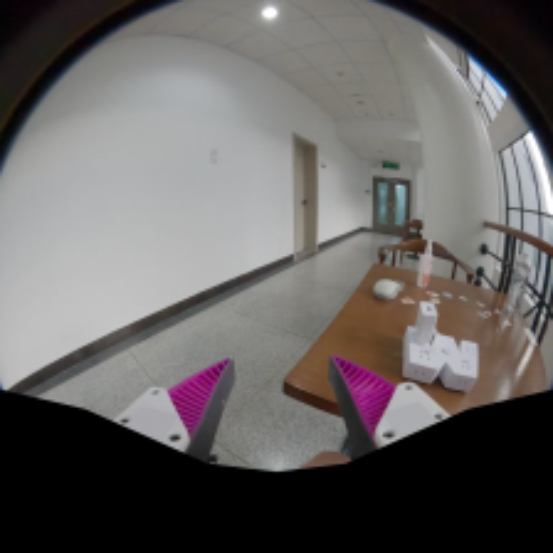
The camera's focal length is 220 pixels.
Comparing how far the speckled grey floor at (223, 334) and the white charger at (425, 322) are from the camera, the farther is the speckled grey floor.
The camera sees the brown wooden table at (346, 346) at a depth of 1.2 feet.
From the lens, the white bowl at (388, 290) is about 1.7 feet away.
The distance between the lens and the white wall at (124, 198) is 4.2 feet.
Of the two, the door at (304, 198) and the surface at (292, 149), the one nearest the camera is the surface at (292, 149).
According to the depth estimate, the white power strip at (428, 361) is 0.8 feet from the camera.
